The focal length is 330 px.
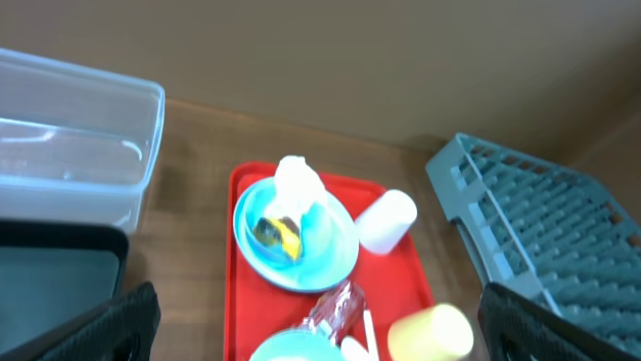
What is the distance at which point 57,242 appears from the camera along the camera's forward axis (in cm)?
33.8

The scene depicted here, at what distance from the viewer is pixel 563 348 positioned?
63 millimetres

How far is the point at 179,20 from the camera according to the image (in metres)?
0.47

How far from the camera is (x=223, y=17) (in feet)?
1.58

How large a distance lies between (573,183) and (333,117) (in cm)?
67.2

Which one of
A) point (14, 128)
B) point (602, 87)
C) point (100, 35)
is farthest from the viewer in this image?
point (602, 87)

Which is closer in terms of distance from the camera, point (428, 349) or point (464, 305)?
point (428, 349)

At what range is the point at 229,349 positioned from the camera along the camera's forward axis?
345mm

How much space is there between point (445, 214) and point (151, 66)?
0.58 meters

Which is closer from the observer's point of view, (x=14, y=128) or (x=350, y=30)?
(x=14, y=128)

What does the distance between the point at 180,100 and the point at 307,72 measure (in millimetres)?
224

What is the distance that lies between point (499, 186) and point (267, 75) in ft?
1.80

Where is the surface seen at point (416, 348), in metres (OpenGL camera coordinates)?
(0.112, -0.195, -0.382)

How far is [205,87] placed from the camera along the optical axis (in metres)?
0.56

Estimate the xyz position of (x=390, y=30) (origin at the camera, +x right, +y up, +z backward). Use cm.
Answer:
(11.4, 24.6, -54.2)

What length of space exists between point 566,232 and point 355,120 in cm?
52.6

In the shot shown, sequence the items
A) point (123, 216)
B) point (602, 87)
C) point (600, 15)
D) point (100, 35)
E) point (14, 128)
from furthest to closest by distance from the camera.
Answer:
point (602, 87) > point (600, 15) > point (100, 35) > point (14, 128) > point (123, 216)

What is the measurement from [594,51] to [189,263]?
2.707 ft

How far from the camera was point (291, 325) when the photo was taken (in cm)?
38.8

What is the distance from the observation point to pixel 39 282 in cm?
31.9

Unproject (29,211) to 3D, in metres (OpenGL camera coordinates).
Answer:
(-0.282, -0.030, -0.318)

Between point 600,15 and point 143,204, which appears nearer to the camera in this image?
point 143,204

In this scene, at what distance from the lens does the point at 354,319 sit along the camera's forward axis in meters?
0.40
